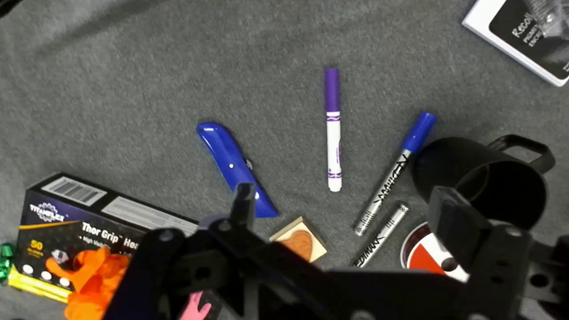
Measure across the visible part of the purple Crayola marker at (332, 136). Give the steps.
True size ~ 13.8 cm
Edge pixels: (331, 68), (334, 191)
Size in pixels = sqrt((334 - 331)**2 + (191 - 68)**2) = 123 px
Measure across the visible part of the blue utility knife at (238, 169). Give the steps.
True size ~ 3.1 cm
Edge pixels: (224, 178), (247, 164)
Size in pixels = sqrt((247 - 224)**2 + (178 - 164)**2) = 27 px
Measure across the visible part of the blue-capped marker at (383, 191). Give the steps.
True size ~ 16.3 cm
Edge pixels: (358, 235), (430, 113)
Size in pixels = sqrt((430 - 358)**2 + (235 - 113)**2) = 142 px
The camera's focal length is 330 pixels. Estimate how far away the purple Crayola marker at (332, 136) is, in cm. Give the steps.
Depth = focal length * true size / size in pixels = 330 * 13.8 / 123 = 37.0 cm
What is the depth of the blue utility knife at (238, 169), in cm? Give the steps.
Depth = focal length * true size / size in pixels = 330 * 3.1 / 27 = 37.9 cm
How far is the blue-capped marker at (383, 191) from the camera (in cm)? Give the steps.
Depth = focal length * true size / size in pixels = 330 * 16.3 / 142 = 37.9 cm
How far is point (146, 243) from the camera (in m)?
0.103
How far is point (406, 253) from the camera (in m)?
0.396
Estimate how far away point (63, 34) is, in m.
0.348
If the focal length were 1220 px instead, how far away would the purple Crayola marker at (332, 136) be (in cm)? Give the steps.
Depth = focal length * true size / size in pixels = 1220 * 13.8 / 123 = 136.9 cm
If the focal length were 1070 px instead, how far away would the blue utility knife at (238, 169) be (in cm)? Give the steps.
Depth = focal length * true size / size in pixels = 1070 * 3.1 / 27 = 122.9 cm
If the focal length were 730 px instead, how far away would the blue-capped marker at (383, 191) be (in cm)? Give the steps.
Depth = focal length * true size / size in pixels = 730 * 16.3 / 142 = 83.8 cm
